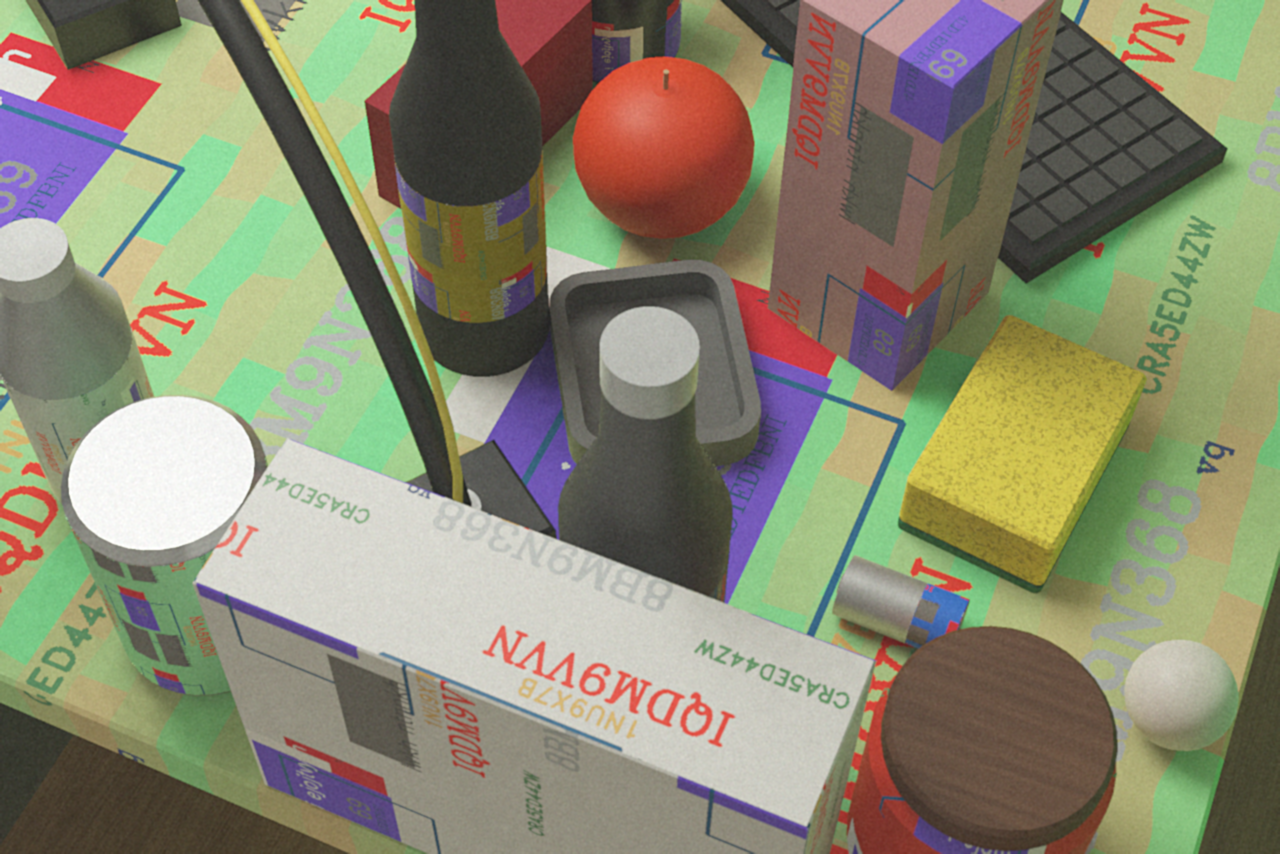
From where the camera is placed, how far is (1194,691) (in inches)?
28.50

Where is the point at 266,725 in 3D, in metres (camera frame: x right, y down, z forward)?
(-0.135, 0.108, 0.689)

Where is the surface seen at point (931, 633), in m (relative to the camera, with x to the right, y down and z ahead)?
(0.116, 0.082, 0.760)

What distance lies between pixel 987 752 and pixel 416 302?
0.33 m

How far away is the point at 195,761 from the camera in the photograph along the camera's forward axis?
29.48 inches

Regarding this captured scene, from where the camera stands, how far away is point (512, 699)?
0.59 meters

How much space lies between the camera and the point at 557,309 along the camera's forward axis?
0.85 metres

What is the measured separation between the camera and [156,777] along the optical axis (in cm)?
160.5

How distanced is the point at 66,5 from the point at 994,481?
1.674 ft

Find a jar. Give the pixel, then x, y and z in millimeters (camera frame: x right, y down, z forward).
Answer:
(985, 751), at (116, 109, 643)

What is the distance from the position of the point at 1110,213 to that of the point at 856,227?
168 millimetres

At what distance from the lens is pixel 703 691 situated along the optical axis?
59.3cm

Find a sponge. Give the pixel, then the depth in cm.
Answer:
(1020, 453), 78.8 cm

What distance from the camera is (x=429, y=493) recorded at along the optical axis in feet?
2.08

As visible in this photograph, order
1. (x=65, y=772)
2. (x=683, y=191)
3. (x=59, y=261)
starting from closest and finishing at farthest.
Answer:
1. (x=59, y=261)
2. (x=683, y=191)
3. (x=65, y=772)

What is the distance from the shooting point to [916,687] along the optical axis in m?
0.66

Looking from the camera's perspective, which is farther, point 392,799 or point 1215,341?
point 1215,341

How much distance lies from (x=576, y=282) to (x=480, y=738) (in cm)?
29.7

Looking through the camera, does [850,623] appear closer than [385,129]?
Yes
